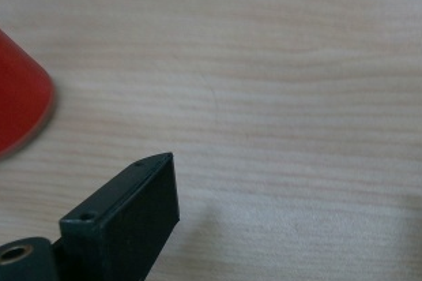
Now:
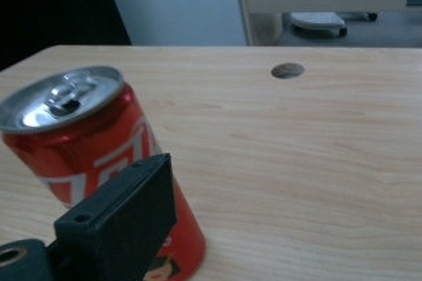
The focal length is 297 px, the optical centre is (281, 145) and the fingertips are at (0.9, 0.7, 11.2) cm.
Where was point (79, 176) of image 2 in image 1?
out of view
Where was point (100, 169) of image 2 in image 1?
out of view
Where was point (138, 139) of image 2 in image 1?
out of view
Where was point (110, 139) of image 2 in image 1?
out of view
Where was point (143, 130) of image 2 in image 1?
out of view
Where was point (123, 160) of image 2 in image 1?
out of view
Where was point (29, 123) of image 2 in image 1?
out of view
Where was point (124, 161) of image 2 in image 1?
out of view
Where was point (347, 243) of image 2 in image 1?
[292, 74]
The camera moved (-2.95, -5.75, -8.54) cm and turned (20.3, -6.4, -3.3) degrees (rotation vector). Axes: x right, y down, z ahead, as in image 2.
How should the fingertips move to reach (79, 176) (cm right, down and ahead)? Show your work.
Same point in image 1: out of view, so can't triangulate
Estimated depth ≈ 13.0 cm
Right of the camera = (x - centre x) * depth / focal length = (79 - 281) * 13.0 / 297 = -8.8 cm
Down from the camera = (y - centre y) * depth / focal length = (176 - 145) * 13.0 / 297 = 1.4 cm
From the fingertips = (right, down, depth) - fingertips = (-8.8, 1.4, 13.0) - (0.9, 0.7, 11.2) = (-9.7, 0.7, 1.8) cm
Between the fingers? no
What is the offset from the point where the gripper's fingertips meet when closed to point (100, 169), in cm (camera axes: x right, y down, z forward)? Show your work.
Same point in image 1: out of view, so can't triangulate
Estimated depth ≈ 13.2 cm
Right of the camera = (x - centre x) * depth / focal length = (100 - 281) * 13.2 / 297 = -8.0 cm
Down from the camera = (y - centre y) * depth / focal length = (169 - 145) * 13.2 / 297 = 1.1 cm
From the fingertips = (right, down, depth) - fingertips = (-8.0, 1.1, 13.2) - (0.9, 0.7, 11.2) = (-8.9, 0.4, 2.0) cm
Between the fingers? no
